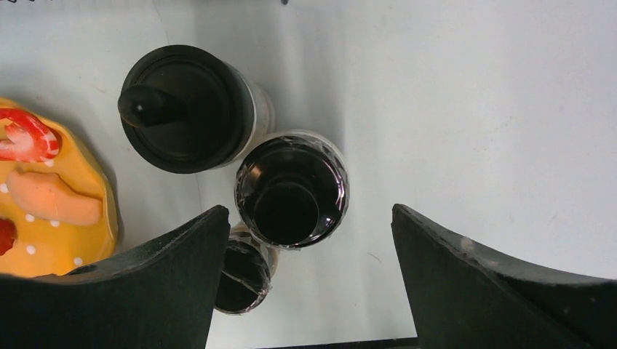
Using camera axes x forward, y right, z down, what displacement in centimeters would take the gripper's fingertips to the black-capped shaker? -0.8, -5.6, -4.7
